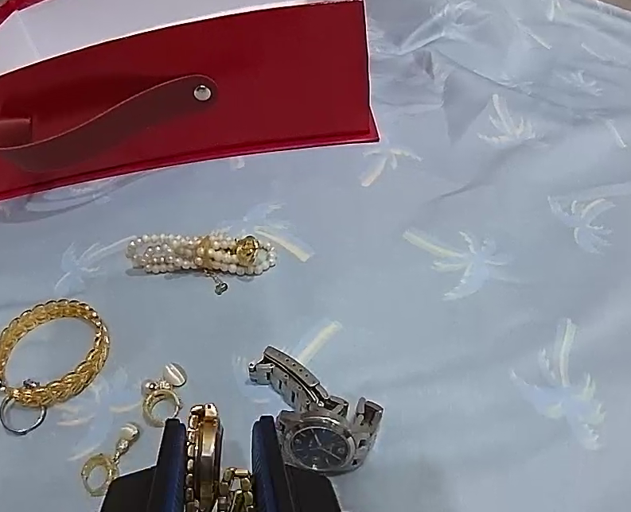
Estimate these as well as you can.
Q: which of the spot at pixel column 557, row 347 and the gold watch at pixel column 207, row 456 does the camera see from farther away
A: The spot at pixel column 557, row 347
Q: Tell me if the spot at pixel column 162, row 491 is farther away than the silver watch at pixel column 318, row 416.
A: No
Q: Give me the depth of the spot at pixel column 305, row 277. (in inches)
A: 8.6 inches
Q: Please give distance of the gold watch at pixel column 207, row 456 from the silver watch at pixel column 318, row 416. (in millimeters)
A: 51 millimeters
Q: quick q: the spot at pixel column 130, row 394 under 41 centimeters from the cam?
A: Yes
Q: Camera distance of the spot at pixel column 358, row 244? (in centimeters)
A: 23.2 centimeters
